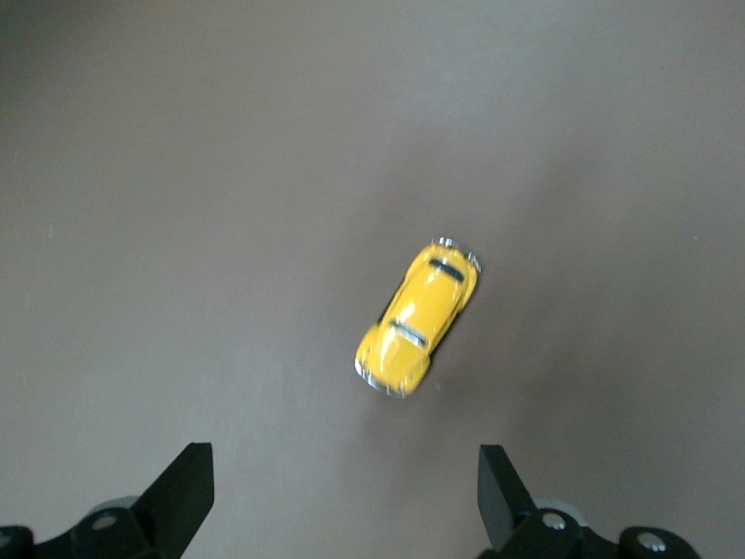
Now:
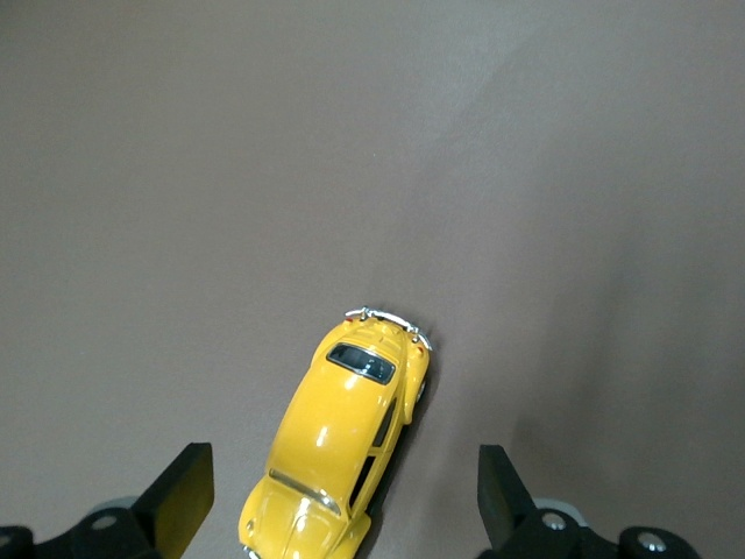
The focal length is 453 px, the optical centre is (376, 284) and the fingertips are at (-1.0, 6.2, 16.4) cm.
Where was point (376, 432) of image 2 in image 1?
[451, 310]
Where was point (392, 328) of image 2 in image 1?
[459, 255]
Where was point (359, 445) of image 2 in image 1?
[442, 313]
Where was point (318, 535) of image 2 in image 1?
[407, 358]
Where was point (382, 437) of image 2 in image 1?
[451, 314]
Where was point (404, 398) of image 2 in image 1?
[464, 296]
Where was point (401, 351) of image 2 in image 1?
[465, 268]
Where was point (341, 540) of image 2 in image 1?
[418, 367]
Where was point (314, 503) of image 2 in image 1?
[409, 339]
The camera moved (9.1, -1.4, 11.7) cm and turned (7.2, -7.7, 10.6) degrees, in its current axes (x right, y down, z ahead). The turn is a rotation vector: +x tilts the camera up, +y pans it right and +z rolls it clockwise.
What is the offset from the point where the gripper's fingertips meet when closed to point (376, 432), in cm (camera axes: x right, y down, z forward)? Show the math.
Same point in image 1: (451, 310)
Lens distortion: small
Corrected for the turn = (451, 310) rotated by (-7.2, 7.7, -10.6) degrees = (526, 349)
Shift in x = 526 - 376 = 150 px
Pixels from centre = 526 - 376 = 150 px
Depth = (focal length · move right - pixels from centre · move ahead) / shift = (453 · 9.1 - 150 · 11.7) / 150 = (4122.3 - 1755) / 150 = 2367.3 / 150 = 15.8 cm
Right of the camera = (x - centre x) · depth / focal length = (376 - 376) · 15.8 / 453 = 0.0 cm
Down from the camera = (y - centre y) · depth / focal length = (432 - 284) · 15.8 / 453 = 5.2 cm
Offset = (right, down, depth) - fingertips = (0.0, 5.2, 15.8) - (-1.0, 6.2, 16.4) = (1.0, -1.0, -0.6) cm
Between the fingers? maybe
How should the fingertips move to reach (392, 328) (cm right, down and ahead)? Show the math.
Same point in image 1: (459, 255)
Lens distortion: small
Corrected for the turn = (459, 255) rotated by (-7.2, 7.7, -10.6) degrees = (522, 291)
Shift in x = 522 - 392 = 130 px
Pixels from centre = 522 - 376 = 146 px
Depth = (focal length · move right - pixels from centre · move ahead) / shift = (453 · 9.1 - 146 · 11.7) / 130 = (4122.3 - 1708.2) / 130 = 2414.1 / 130 = 18.6 cm
Right of the camera = (x - centre x) · depth / focal length = (392 - 376) · 18.6 / 453 = 0.7 cm
Down from the camera = (y - centre y) · depth / focal length = (328 - 284) · 18.6 / 453 = 1.8 cm
Offset = (right, down, depth) - fingertips = (0.7, 1.8, 18.6) - (-1.0, 6.2, 16.4) = (1.7, -4.4, 2.2) cm
Between the fingers? no
